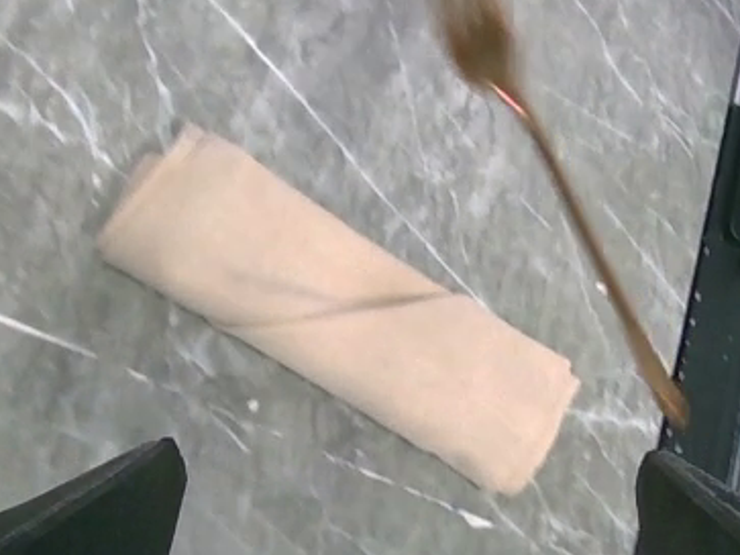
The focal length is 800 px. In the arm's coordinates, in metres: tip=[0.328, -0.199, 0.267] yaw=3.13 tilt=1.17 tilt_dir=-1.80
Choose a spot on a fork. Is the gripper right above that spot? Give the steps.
Fork: pixel (473, 25)
Where the gripper would land: (175, 521)
Gap right in the image ≈ 0.035 m
Gap up in the image ≈ 0.133 m
Image right, in the arm's axes = (cos(yaw), sin(yaw)) = (cos(3.13), sin(3.13)) = (-1.000, 0.012)
Image up, in the arm's axes = (-sin(yaw), cos(yaw)) = (-0.012, -1.000)
Move = gap right × image right + gap up × image up = 0.035 × (-1.000, 0.012) + 0.133 × (-0.012, -1.000) = (-0.037, -0.133) m
Goal = tip + move = (0.328, -0.199) + (-0.037, -0.133) = (0.291, -0.332) m
Distance to move = √((-0.037)² + (-0.133)²) = 0.138 m
Lined up (within 0.02 m)? 0.138 ≥ 0.02, so no
